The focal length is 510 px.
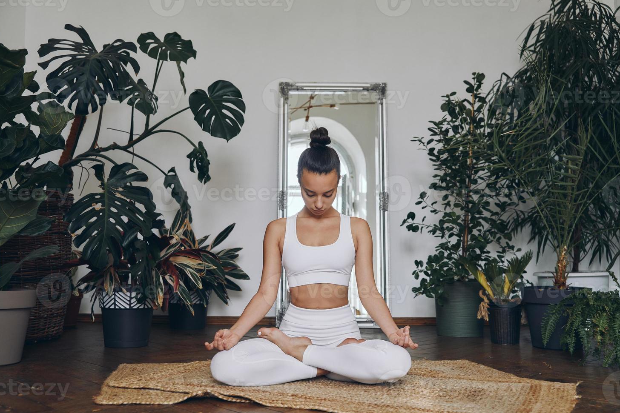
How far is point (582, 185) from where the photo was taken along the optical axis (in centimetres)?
291

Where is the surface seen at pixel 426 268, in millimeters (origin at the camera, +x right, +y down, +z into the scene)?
(715, 379, 3155)

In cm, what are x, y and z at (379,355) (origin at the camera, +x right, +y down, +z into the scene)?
(22, 47, 160)

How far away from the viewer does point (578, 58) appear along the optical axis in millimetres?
2951

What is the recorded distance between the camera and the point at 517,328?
9.36ft

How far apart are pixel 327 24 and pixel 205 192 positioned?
1.54 metres

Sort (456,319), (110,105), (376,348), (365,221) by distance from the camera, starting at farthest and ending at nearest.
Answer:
(110,105) → (456,319) → (365,221) → (376,348)

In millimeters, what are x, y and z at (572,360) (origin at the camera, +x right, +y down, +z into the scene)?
(1185, 699, 2323)

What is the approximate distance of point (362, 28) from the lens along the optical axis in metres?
3.83

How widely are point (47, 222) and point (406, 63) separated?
269 centimetres

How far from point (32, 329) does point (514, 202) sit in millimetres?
2961

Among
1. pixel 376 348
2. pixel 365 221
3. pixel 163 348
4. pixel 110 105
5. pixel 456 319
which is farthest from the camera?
pixel 110 105

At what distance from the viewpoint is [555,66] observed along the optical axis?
3.00 metres

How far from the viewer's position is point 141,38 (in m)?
2.84

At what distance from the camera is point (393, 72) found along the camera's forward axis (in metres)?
3.82

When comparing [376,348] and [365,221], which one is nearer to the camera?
[376,348]

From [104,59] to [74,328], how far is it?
1.78 meters

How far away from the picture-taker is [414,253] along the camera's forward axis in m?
3.69

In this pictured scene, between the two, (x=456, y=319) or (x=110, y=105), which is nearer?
(x=456, y=319)

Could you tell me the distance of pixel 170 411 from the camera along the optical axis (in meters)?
1.46

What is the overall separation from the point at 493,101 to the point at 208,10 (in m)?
2.16

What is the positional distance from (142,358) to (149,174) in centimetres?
175
